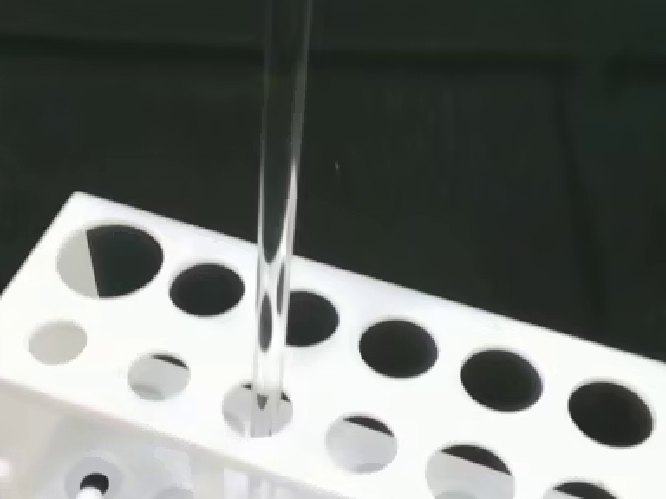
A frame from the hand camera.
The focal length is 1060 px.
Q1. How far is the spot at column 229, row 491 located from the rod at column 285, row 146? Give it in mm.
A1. Around 148mm, point to point.

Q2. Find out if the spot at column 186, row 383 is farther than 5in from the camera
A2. yes

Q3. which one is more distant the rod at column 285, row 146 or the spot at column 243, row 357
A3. the spot at column 243, row 357

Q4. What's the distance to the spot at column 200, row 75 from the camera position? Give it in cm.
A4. 49.1cm from the camera.

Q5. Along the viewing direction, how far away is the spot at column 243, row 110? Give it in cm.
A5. Estimated at 47.6cm.

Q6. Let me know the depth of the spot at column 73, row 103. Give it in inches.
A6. Somewhere near 18.6in.

